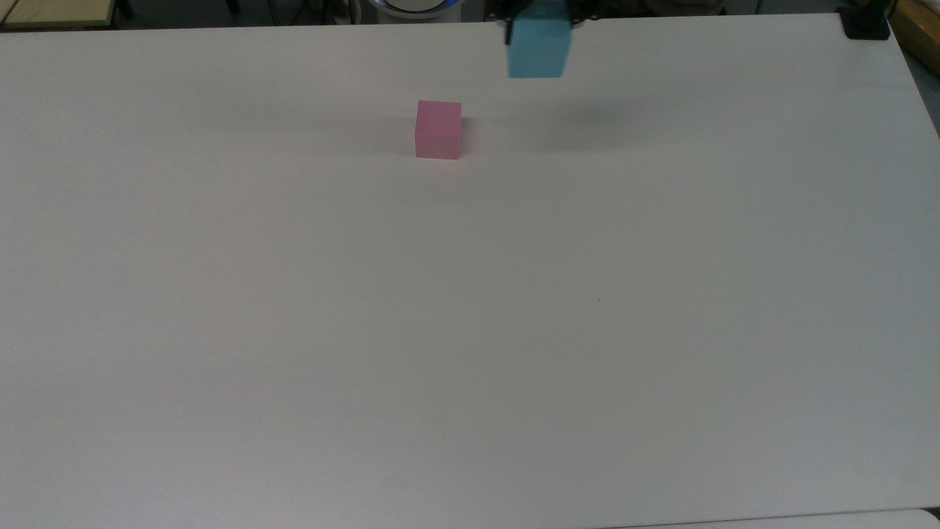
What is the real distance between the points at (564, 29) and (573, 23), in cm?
1.5
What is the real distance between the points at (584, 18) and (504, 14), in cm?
8.9
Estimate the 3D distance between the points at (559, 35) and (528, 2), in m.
0.082
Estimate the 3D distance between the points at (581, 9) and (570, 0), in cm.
3.6
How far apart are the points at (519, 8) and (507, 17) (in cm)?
2.1
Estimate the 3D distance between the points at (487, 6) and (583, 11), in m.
0.106
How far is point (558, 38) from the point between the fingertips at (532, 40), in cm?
2.9
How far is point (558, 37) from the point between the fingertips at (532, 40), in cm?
3.0
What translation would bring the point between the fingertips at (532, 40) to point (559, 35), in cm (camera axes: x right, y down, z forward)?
2.9, -0.4, -0.6
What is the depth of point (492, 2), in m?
0.674
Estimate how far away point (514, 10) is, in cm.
68.6
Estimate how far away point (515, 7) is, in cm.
67.6
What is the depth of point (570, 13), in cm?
69.4
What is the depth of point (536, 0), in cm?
67.7
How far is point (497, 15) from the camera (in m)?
0.699
